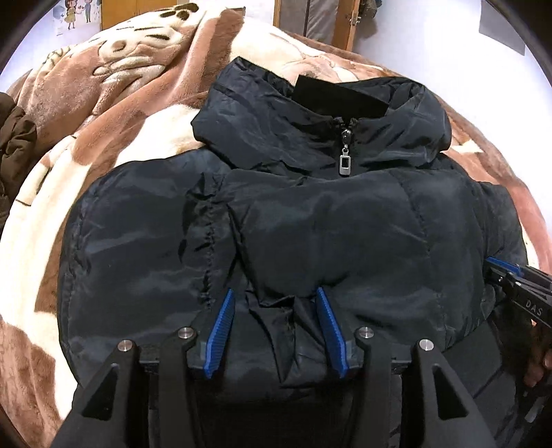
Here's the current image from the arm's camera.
Is the jacket near 311,224 at less than 5.4 centimetres from the camera? Answer yes or no.
no
Has the blanket near 114,103 got more than 20 centimetres of space between it and the camera? Answer yes or no.
yes
Length of the straight line joining the blanket near 114,103 and the jacket near 311,224? Answer in centimetres. Number only.
45.2
Compute the depth of the surface at 266,236 in camera coordinates. Answer in centimetres. Number only.
10.7
At what distance from the camera does the surface at 243,67 appear? Answer in centimetres. Number only.
20.4
